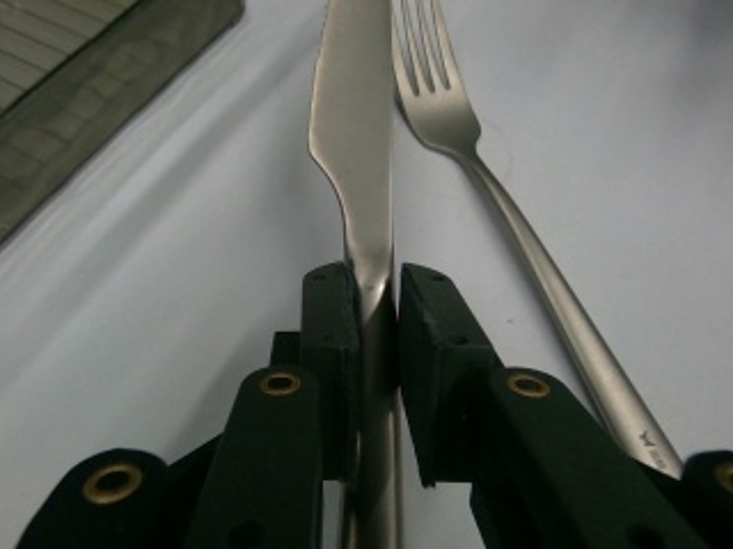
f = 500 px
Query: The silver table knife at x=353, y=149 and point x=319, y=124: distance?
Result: 0.9 centimetres
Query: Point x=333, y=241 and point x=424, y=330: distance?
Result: 7.0 centimetres
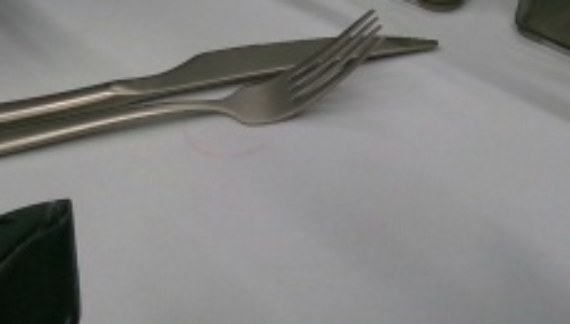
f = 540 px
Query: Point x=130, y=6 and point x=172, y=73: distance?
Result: 6.8 centimetres
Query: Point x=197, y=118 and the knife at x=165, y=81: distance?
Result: 2.3 centimetres
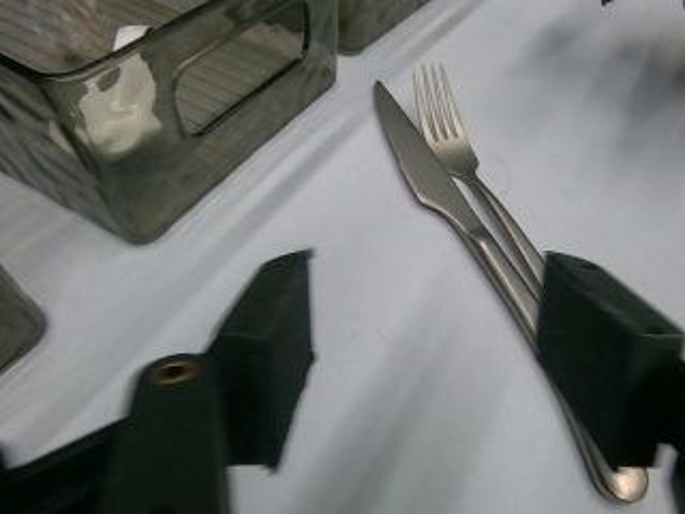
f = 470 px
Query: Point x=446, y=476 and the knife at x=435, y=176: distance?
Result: 13.3 centimetres
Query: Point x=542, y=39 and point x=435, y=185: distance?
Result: 17.6 centimetres
